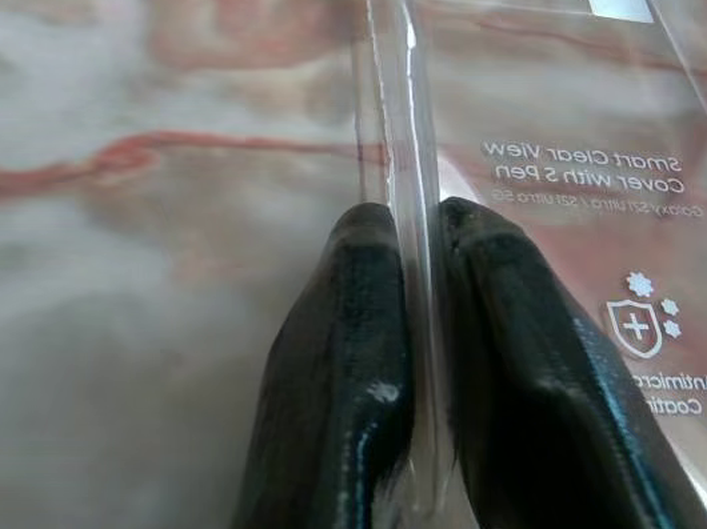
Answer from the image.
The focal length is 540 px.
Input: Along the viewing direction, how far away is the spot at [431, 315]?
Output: ~8.0 centimetres
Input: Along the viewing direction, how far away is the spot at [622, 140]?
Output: ~13.7 centimetres
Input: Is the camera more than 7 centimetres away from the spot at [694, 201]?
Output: yes
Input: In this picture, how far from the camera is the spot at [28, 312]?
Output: ~9.6 centimetres
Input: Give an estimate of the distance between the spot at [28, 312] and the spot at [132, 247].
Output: ~2.2 centimetres
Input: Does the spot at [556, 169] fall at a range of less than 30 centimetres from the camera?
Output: yes
